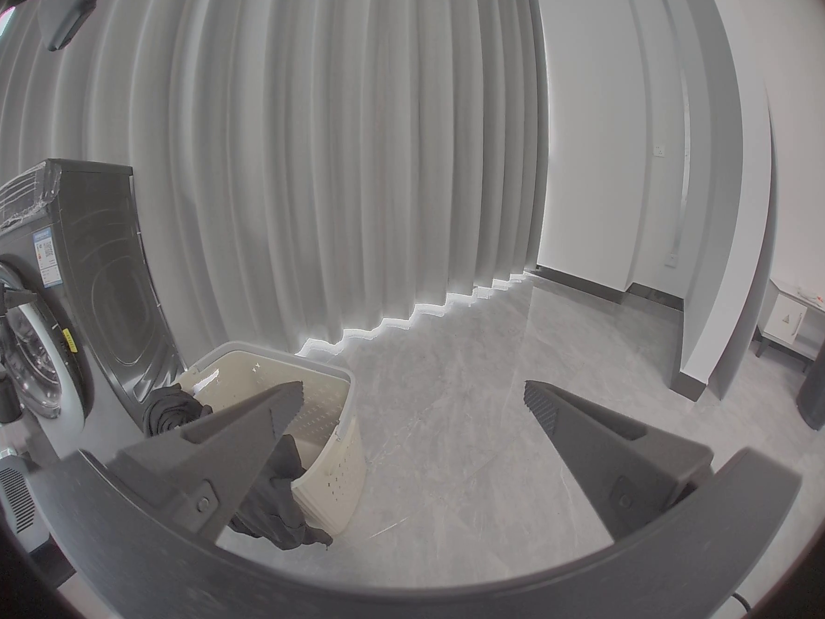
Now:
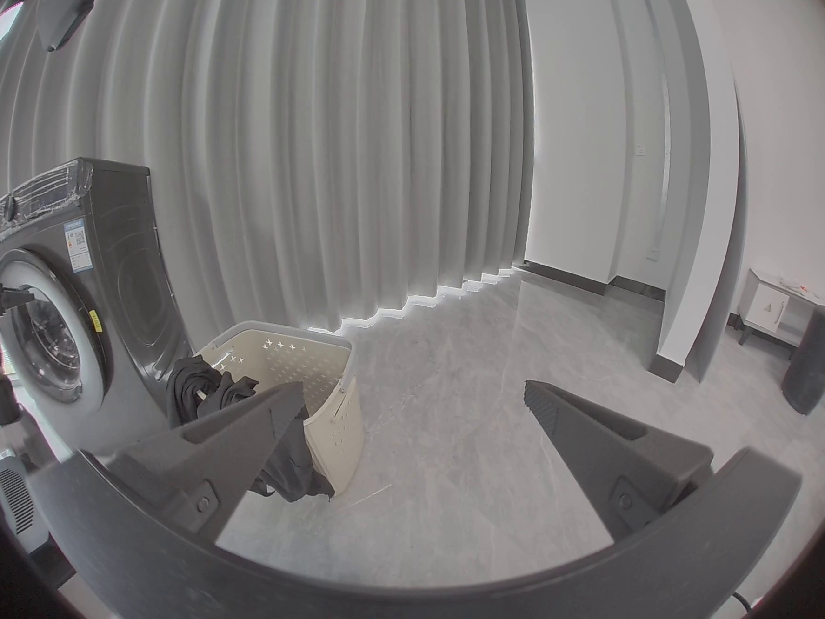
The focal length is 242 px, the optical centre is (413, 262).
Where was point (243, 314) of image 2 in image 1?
[236, 323]
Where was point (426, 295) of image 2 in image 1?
[434, 303]
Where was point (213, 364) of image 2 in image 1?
[194, 393]
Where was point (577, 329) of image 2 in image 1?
[595, 343]
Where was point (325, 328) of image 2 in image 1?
[325, 339]
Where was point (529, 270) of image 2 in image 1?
[541, 276]
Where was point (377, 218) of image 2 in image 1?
[383, 221]
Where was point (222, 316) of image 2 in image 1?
[213, 325]
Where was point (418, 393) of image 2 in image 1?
[426, 417]
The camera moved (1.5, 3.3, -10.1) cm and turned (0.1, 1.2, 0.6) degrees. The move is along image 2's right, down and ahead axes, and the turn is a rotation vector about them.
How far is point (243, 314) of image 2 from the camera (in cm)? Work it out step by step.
Match in image 1: (236, 323)
Lens distortion: too large to triangulate
Depth ≈ 86.8 cm
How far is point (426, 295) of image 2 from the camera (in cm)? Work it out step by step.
Match in image 1: (434, 303)
Lens distortion: small
Corrected for the turn = (434, 303) rotated by (-0.1, -1.2, -0.6) degrees = (429, 303)
Shift in y = 303 − 295 = 8 px, too small to triangulate
Depth ≈ 145.2 cm
